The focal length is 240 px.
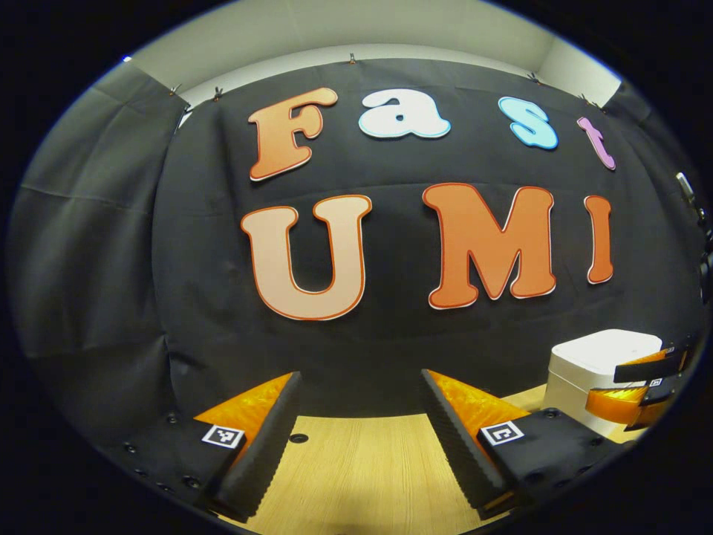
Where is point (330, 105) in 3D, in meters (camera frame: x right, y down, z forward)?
(-0.061, -0.418, 0.415)

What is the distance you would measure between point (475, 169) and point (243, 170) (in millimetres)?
503

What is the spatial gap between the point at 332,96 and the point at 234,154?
0.275 meters

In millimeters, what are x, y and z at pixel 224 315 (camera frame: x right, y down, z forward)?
(-295, 121, 459)

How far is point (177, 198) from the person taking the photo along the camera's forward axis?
401 millimetres

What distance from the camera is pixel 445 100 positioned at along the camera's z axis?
0.399 meters

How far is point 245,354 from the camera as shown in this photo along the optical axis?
1.484 ft

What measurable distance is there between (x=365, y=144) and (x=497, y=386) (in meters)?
0.693

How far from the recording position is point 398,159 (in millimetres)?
413

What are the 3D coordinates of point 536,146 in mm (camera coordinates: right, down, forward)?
(447, -347, 379)

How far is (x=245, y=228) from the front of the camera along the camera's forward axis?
46.4cm

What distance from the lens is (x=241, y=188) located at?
0.454 metres

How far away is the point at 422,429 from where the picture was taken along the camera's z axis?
41.6 cm

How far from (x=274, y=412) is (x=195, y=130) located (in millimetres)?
710

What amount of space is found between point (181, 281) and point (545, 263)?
0.815m

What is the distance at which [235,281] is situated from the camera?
1.556 ft

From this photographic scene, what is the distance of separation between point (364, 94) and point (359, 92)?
0.015 meters

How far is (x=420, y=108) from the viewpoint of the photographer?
1.318 ft
